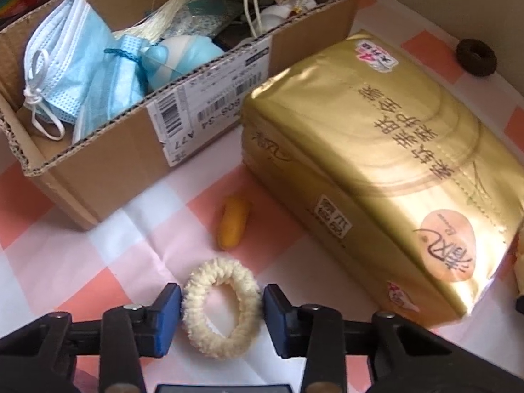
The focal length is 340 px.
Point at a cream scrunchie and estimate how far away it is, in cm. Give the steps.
Position in the image: (218, 271)
Edge pixels: (220, 257), (223, 358)
Span in pixels = √((223 − 220)² + (358 − 257)²) = 101 px
Actual span ≈ 4.4 cm
Depth = focal length × actual span / span in pixels = 340 × 4.4 / 101 = 14.8 cm
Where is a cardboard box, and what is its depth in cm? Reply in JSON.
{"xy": [90, 178], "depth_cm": 14.9}
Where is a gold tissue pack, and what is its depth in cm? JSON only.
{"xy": [389, 170], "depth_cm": 12.5}
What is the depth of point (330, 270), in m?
0.171
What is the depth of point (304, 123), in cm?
13.6
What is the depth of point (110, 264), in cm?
18.0
